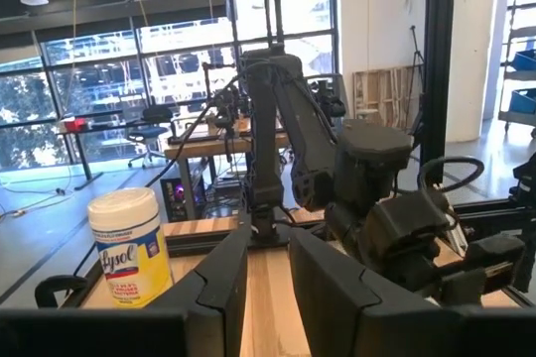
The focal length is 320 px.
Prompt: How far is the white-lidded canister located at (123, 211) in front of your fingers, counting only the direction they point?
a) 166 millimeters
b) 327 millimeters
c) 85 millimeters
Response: b

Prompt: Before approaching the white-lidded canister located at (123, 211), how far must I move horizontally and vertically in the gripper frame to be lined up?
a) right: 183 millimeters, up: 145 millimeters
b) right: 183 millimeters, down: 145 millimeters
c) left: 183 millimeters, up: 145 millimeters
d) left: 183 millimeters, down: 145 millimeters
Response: d

